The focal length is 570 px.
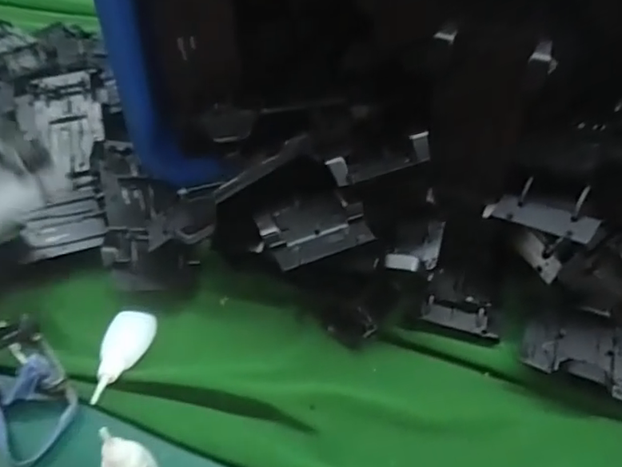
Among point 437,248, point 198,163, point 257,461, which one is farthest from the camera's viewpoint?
point 198,163

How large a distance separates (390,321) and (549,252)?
0.453ft

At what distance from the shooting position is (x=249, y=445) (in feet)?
1.339

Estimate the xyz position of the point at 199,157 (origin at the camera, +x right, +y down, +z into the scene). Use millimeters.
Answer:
(-109, -74, 558)

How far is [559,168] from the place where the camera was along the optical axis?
43.1cm

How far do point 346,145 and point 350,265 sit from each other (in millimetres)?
99

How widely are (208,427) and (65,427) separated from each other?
10.6 cm

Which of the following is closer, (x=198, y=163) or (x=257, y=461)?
(x=257, y=461)

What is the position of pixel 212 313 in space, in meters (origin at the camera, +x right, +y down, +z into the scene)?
(-0.085, 0.068, 0.487)

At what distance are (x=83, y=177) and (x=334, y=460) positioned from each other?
0.371m

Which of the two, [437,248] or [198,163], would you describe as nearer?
[437,248]

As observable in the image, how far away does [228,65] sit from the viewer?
519 mm

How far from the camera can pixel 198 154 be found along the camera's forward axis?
55.6 cm

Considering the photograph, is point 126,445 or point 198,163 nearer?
point 126,445

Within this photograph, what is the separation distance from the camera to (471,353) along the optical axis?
1.474ft

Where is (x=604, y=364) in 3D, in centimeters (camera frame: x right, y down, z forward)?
(21.8, 9.7, 42.2)

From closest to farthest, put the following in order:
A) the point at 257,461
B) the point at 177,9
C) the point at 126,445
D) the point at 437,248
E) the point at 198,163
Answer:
the point at 126,445 → the point at 257,461 → the point at 437,248 → the point at 177,9 → the point at 198,163

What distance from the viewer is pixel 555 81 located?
1.610ft

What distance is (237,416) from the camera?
42.3 centimetres

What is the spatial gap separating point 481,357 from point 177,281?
0.856ft

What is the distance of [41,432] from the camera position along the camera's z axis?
424mm

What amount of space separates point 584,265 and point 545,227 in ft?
0.245

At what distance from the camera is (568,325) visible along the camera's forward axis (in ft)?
1.449
